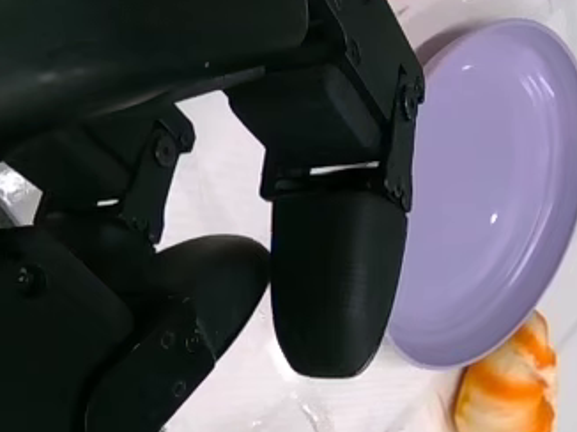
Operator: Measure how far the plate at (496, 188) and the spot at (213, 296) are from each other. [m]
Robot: Roughly 0.348 metres
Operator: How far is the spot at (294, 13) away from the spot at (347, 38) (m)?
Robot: Roughly 0.033 metres
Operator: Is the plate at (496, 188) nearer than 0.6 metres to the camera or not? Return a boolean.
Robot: True
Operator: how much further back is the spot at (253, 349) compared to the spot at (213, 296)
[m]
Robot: Roughly 0.227 metres
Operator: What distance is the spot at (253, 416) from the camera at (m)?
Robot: Roughly 0.359 metres
